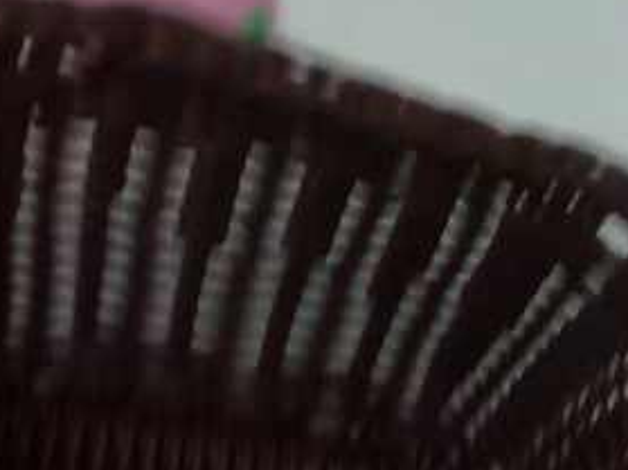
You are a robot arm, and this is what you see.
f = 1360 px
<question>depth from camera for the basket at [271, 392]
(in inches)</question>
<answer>15.5 inches.</answer>
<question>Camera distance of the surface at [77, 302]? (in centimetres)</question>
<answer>37.6 centimetres.</answer>
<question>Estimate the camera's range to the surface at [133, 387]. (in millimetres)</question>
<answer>385 millimetres.</answer>
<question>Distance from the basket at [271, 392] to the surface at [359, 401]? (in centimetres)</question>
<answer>2.6 centimetres.</answer>
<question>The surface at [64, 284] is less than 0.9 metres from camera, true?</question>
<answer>Yes.</answer>
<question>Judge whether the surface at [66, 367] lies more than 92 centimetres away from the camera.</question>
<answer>No.</answer>
